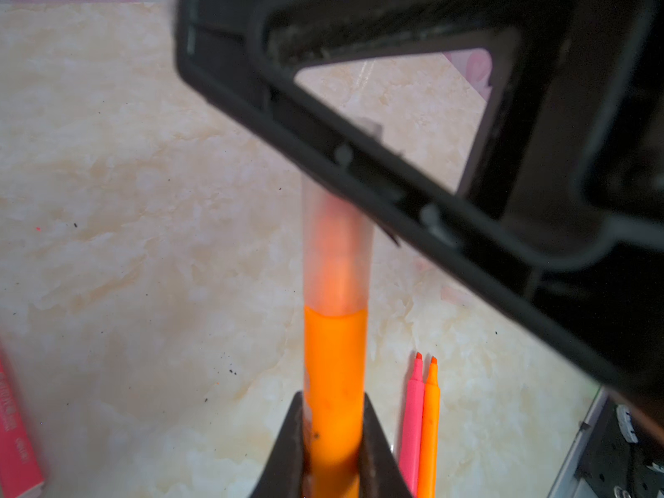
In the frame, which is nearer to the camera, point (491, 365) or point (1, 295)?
point (1, 295)

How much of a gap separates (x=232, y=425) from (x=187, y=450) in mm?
32

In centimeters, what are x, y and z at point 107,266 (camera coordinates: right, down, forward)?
(-18.7, 1.3, 23.0)

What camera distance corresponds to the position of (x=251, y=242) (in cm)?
27.8

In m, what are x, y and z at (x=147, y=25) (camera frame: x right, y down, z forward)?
(-0.240, -0.271, 0.359)

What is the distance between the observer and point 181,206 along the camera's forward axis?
0.271 meters

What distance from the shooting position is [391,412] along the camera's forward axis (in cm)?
25.2

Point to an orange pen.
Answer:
[335,366]

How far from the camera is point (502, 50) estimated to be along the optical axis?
61 mm

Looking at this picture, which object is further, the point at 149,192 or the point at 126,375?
the point at 149,192

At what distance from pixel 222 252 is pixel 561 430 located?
0.393 meters

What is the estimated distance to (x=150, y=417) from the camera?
19.9 cm

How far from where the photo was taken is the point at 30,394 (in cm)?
18.4

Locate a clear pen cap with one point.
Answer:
(336, 258)

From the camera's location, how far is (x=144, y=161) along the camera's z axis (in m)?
0.278

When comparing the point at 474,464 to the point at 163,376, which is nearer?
the point at 163,376

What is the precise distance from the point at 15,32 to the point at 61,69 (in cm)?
6.6

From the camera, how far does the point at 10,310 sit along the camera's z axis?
0.199 metres

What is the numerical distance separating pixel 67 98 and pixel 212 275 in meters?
0.234
